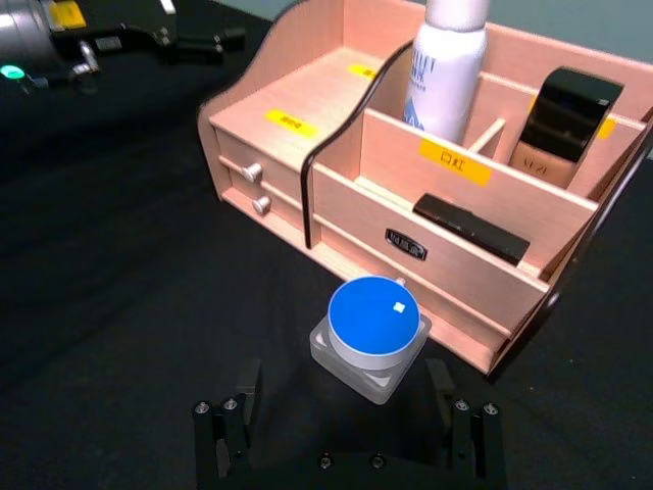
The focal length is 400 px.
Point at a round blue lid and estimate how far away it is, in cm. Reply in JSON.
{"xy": [372, 310], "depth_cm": 23.6}
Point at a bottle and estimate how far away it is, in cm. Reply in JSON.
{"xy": [450, 43], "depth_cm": 23.0}
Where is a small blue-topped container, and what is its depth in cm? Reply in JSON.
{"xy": [370, 336], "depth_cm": 22.6}
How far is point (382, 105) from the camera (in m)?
0.30
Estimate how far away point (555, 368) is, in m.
0.27
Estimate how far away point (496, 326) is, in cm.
23.9
